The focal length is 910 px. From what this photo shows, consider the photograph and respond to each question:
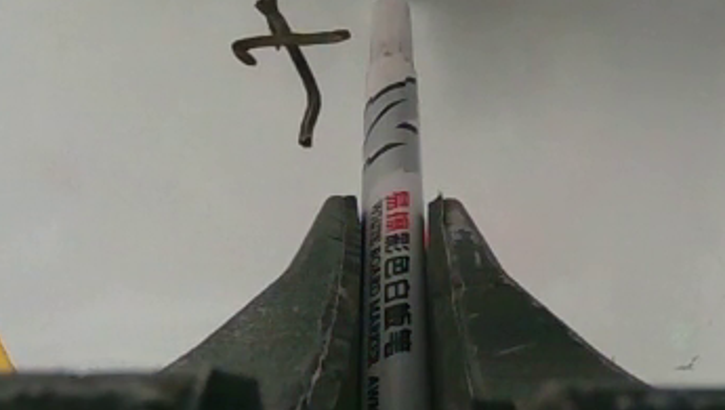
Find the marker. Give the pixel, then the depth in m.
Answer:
(389, 135), 0.155 m

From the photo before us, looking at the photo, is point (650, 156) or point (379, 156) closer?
point (379, 156)

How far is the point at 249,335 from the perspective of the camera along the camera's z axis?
3.61 inches

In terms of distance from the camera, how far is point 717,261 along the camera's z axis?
0.240 metres

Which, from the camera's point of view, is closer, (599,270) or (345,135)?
(345,135)

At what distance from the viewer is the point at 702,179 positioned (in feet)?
0.727

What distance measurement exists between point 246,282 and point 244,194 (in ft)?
0.108

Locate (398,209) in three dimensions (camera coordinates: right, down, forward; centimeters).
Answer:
(0.5, 0.0, 13.0)

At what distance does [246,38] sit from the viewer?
20.6 cm

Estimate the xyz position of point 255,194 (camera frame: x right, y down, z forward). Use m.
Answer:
(-0.028, -0.003, 0.238)

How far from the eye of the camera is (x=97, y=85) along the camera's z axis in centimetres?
21.8

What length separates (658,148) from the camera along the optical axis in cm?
21.7

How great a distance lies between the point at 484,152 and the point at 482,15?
0.127 ft

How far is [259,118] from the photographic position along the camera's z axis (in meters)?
0.221

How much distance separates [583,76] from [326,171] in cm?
6.8

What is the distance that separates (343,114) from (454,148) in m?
0.029

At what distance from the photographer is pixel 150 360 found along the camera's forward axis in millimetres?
286

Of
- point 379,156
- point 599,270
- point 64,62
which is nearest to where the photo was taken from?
point 379,156
